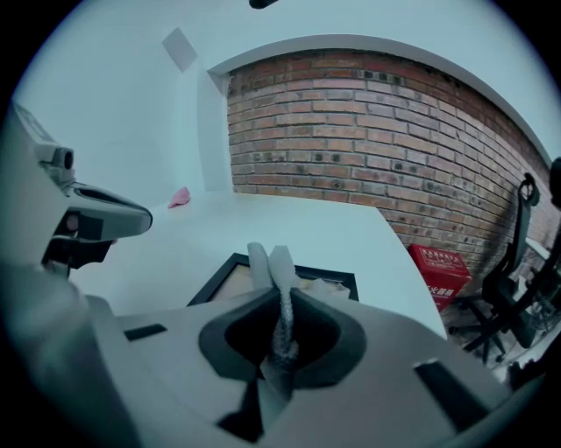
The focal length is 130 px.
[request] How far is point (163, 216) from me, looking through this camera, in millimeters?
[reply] 325 mm
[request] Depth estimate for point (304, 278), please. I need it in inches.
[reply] 5.2 in
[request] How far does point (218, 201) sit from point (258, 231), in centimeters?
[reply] 27.5 cm
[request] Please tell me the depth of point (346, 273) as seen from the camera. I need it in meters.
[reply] 0.129 m
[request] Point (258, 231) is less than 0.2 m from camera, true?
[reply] nope
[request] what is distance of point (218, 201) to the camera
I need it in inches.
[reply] 17.0 in
